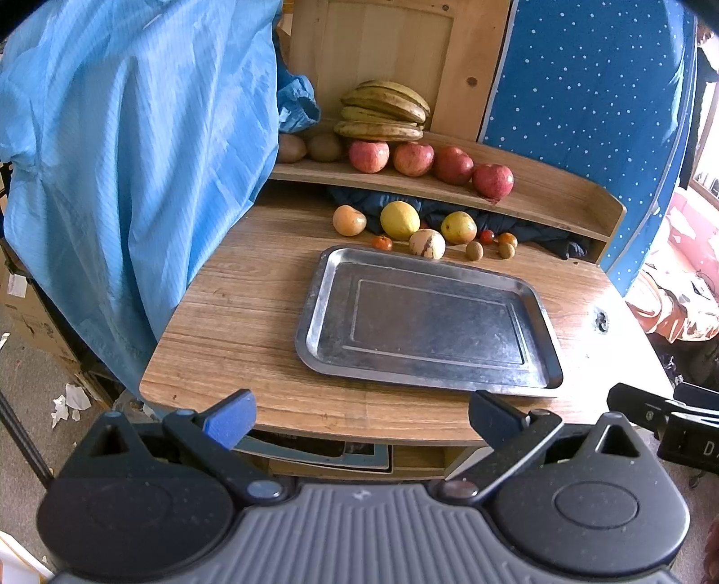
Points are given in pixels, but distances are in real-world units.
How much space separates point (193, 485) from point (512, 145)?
658mm

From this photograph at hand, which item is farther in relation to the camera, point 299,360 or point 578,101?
point 578,101

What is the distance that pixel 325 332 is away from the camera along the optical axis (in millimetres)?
344

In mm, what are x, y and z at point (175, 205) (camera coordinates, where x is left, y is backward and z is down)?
(205, -309, -116)

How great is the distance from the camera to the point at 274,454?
36.4 centimetres

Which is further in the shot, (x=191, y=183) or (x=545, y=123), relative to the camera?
(x=545, y=123)

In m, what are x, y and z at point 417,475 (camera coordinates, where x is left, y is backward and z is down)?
(-0.071, -0.392, 0.215)

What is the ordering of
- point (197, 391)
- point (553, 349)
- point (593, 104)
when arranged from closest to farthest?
1. point (197, 391)
2. point (553, 349)
3. point (593, 104)

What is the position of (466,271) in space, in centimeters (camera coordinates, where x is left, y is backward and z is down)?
(-14.1, -43.7, -5.4)

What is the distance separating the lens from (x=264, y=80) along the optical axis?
1.287 feet

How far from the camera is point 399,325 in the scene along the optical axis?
0.37 metres

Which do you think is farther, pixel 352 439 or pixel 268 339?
pixel 268 339

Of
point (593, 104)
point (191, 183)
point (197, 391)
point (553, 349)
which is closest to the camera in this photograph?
point (197, 391)

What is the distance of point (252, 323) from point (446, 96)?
1.577ft

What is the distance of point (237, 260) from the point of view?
16.02 inches

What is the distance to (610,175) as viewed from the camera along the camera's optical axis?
0.51 meters

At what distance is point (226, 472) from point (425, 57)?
60.1cm

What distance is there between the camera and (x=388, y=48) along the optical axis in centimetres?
42.4

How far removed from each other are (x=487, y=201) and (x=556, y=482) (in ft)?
1.70

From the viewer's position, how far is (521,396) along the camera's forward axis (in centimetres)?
30.5

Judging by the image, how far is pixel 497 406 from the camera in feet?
0.36

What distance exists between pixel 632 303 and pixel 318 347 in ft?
4.62

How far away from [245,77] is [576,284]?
0.62m
